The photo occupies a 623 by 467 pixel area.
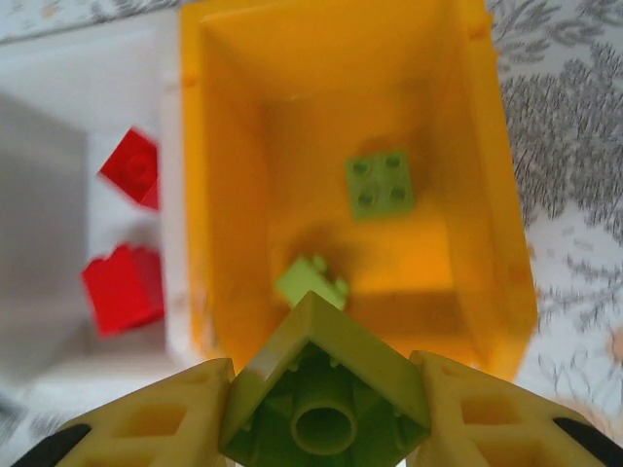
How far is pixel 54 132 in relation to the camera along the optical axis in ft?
0.73

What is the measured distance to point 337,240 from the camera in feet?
0.69

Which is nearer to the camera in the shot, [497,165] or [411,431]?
[411,431]

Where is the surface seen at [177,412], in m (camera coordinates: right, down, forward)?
(-0.026, 0.033, 0.070)

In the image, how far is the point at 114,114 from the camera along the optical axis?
0.736 ft

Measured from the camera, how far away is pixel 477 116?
0.14 meters

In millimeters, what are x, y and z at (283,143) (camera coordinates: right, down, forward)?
(-18, -52, 222)

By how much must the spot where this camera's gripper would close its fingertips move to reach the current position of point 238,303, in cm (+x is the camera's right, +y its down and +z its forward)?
(-3.3, -0.6, 6.7)

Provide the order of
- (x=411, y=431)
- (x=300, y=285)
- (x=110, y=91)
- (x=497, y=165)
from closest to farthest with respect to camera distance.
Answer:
1. (x=411, y=431)
2. (x=497, y=165)
3. (x=300, y=285)
4. (x=110, y=91)

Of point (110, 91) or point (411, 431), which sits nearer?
point (411, 431)

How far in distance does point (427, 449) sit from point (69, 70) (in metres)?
0.21

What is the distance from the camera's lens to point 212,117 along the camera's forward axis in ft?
0.52

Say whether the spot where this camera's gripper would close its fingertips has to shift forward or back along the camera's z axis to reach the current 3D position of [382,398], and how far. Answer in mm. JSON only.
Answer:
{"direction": "back", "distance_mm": 20}

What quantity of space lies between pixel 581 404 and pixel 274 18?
23.0cm

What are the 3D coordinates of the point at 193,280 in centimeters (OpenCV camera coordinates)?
(-4.6, 1.8, 14.4)

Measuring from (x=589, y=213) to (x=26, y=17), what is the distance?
38.7 centimetres

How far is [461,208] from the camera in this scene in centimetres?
16.9

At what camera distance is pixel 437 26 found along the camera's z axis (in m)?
0.17

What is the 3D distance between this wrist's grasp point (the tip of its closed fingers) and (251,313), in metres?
0.09

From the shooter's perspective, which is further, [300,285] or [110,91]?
[110,91]

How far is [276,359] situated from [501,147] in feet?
0.35

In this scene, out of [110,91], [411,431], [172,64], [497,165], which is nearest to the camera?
[411,431]

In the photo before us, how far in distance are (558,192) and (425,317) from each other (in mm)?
96

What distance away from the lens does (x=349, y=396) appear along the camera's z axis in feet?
0.24

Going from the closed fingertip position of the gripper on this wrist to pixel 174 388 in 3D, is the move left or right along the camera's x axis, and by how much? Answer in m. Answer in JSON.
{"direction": "left", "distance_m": 0.029}

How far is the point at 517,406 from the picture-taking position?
6.6cm

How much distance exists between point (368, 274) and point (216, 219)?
0.09m
